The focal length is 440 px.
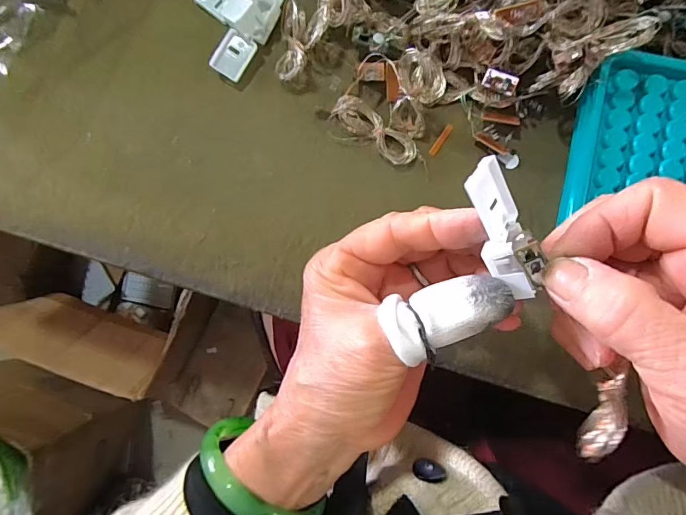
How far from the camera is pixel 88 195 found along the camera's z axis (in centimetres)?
28.4

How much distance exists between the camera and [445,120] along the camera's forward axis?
0.889ft

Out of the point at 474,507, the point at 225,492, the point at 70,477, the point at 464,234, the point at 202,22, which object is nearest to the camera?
the point at 464,234

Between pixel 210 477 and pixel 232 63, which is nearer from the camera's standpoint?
pixel 210 477

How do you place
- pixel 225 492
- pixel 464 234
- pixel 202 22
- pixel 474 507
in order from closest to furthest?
pixel 464 234
pixel 225 492
pixel 474 507
pixel 202 22

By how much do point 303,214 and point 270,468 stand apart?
14.2cm

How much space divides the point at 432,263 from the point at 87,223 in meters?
0.216

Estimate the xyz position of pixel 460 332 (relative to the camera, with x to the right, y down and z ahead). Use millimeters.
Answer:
(46, 29, 169)

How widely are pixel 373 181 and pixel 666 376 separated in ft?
0.602

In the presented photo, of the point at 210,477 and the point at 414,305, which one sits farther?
the point at 210,477

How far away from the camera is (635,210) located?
5.88 inches

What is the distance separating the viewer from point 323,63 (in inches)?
11.03

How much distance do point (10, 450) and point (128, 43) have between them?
2.135 feet

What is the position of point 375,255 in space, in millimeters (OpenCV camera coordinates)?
(14, -1, 191)

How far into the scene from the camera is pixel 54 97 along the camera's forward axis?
0.291 meters

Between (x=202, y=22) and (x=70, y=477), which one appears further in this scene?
(x=70, y=477)

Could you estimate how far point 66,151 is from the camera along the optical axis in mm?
289

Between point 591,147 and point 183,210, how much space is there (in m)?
0.243

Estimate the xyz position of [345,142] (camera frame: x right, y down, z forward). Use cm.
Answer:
(0.2, -7.2, 27.4)

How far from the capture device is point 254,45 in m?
0.277

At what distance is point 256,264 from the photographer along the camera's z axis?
0.886 ft

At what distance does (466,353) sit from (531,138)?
137 millimetres

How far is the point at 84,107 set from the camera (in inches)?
11.41
